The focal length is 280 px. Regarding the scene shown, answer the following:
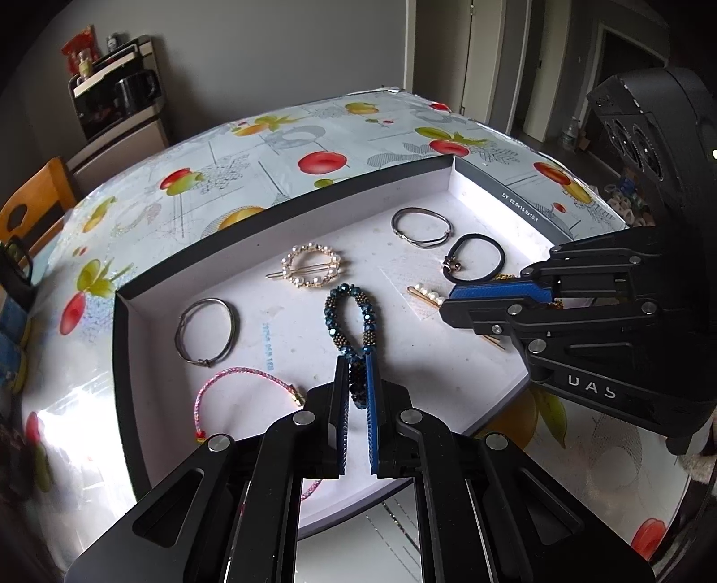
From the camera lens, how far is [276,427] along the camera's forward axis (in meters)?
0.073

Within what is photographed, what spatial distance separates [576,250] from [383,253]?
0.422ft

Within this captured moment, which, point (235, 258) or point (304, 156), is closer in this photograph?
point (235, 258)

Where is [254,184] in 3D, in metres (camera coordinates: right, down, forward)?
(-0.112, -0.119, 0.263)

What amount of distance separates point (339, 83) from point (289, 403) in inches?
60.05

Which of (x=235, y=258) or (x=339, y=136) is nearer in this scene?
(x=235, y=258)

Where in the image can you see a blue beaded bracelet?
(352, 314)

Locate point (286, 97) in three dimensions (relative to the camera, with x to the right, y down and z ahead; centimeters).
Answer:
(-35.4, -96.4, 105.3)

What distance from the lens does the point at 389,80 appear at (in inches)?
47.61

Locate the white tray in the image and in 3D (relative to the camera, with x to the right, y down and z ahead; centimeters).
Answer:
(280, 318), at (-4.8, 1.3, 16.4)

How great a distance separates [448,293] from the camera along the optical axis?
0.172 meters

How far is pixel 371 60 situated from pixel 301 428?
1.639 meters

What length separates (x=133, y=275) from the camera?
0.195 m

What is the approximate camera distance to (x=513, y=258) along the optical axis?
0.626 ft

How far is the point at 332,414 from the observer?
3.17 inches

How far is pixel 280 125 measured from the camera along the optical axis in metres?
0.373

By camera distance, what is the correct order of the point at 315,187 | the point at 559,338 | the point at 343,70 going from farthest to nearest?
the point at 343,70
the point at 315,187
the point at 559,338

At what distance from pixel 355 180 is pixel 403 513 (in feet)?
0.684

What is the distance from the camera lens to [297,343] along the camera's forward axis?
0.506ft
